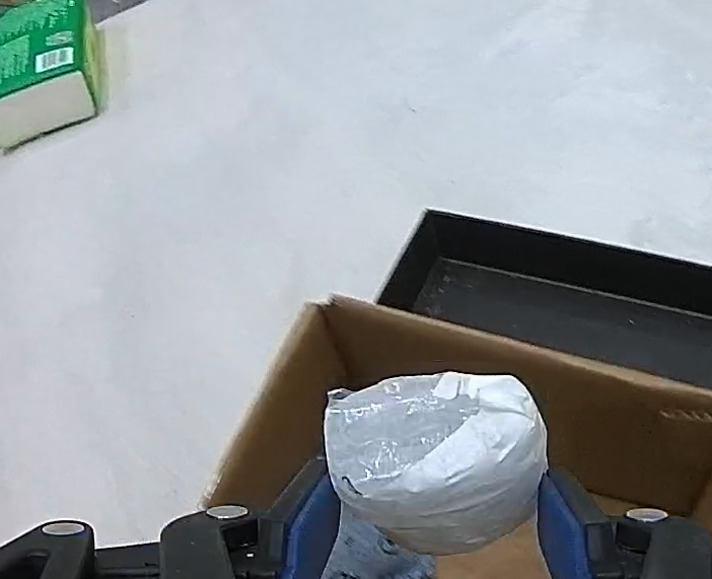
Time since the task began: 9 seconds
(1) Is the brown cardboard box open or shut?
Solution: Open
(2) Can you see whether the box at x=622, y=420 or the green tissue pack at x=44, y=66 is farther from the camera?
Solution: green tissue pack
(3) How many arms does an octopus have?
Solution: Eight
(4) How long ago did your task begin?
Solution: 9 seconds ago
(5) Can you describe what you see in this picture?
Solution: My gripper is holding a white, plastic-wrapped item over a cardboard box, with a black tray behind it and a green package off to the upper left on a pale surface.
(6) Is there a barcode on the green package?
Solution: Yes, there is.
